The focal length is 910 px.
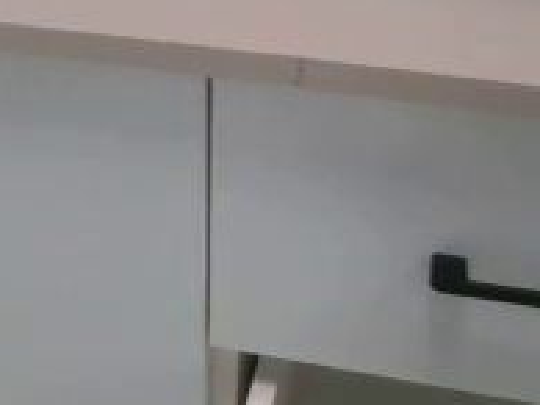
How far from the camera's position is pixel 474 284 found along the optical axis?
0.530m

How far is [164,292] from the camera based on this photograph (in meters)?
0.599

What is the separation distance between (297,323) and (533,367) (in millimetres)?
151

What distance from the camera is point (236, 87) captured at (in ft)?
1.633

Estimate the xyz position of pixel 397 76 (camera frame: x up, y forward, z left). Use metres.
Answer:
(0.061, 0.462, -0.061)

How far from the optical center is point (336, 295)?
57.6cm

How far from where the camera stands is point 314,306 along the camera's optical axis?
1.921 feet

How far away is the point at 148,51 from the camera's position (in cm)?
47.8

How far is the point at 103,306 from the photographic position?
618mm

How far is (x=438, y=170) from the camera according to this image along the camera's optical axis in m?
0.511

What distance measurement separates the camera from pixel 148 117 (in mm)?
519

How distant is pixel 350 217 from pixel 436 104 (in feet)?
0.323

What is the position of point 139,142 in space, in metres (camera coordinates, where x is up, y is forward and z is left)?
(0.034, 0.531, 0.076)

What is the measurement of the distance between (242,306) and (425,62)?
21.1cm

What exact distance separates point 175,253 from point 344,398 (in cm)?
29.8

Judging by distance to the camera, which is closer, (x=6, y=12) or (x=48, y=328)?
(x=6, y=12)

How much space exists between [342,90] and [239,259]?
5.80 inches

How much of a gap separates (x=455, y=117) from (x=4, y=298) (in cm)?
33.5

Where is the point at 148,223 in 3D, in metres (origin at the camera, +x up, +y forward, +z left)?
(-0.013, 0.567, 0.077)

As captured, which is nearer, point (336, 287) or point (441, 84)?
point (441, 84)

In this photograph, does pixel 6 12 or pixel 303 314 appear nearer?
pixel 6 12
